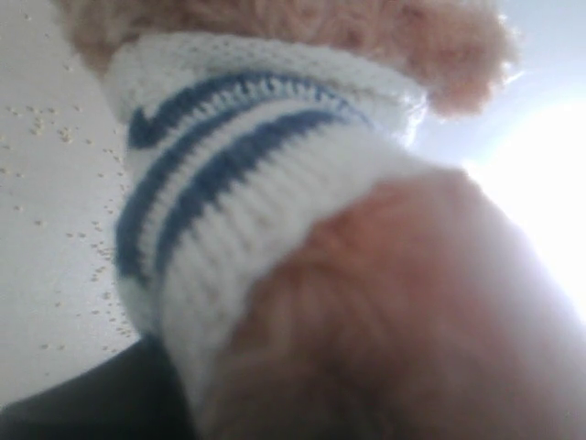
Range to point (x=52, y=25) in inches?
7

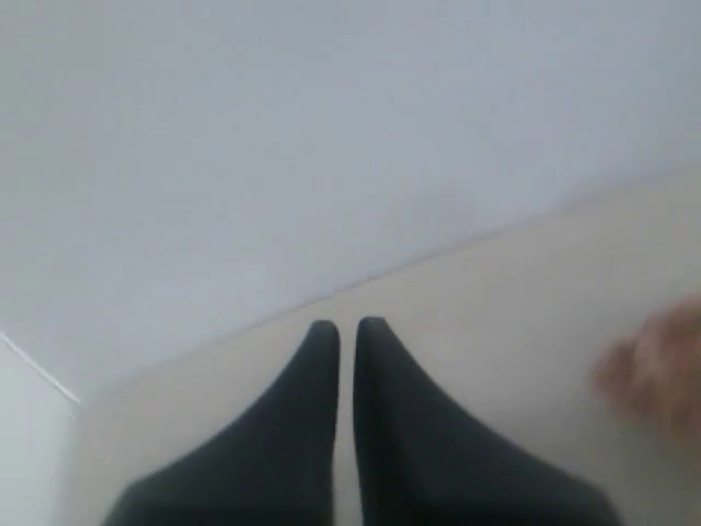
Range to point (x=274, y=86) in inches?
16

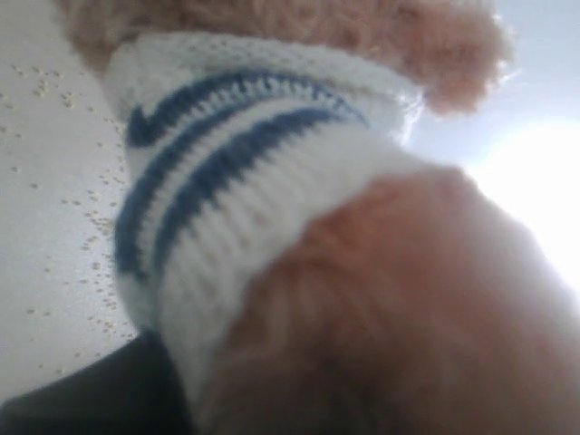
Range to point (x=20, y=343) in inches?
7

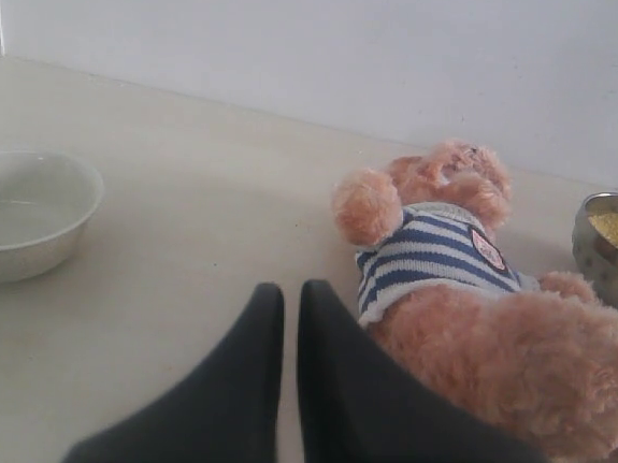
Range to point (x=597, y=454) in inches?
9

